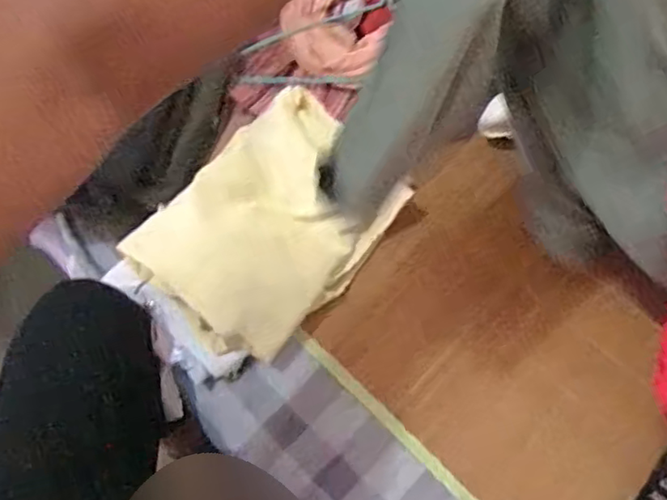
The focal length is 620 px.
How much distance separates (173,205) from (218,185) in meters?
0.05

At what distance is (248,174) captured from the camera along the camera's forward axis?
25.55 inches

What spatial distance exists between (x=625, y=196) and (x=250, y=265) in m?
0.34

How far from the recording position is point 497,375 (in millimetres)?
595

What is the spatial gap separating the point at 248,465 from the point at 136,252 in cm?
22.7

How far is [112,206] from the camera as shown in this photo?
65.3cm

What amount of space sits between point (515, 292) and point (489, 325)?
0.144 feet

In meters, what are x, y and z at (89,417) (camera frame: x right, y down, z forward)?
(-0.204, 0.139, 0.517)

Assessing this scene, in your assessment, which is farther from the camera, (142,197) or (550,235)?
(142,197)

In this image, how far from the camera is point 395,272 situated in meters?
0.65

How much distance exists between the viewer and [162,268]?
591mm

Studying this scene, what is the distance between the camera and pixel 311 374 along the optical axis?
1.990 feet

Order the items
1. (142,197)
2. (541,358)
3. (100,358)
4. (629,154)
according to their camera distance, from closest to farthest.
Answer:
(629,154) < (100,358) < (541,358) < (142,197)

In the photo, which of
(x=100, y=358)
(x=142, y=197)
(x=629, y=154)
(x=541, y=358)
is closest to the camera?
(x=629, y=154)

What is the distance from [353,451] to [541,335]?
214 millimetres

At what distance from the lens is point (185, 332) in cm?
58.8

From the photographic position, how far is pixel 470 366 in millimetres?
602

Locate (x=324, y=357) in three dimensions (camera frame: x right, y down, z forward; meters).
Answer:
(-0.009, 0.106, 0.614)

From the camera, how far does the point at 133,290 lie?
606 millimetres

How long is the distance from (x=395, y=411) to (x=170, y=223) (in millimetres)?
286

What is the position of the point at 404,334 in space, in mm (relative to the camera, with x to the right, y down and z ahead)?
(71, 85, 622)

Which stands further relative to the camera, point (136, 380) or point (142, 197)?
point (142, 197)

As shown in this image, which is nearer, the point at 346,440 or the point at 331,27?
the point at 346,440
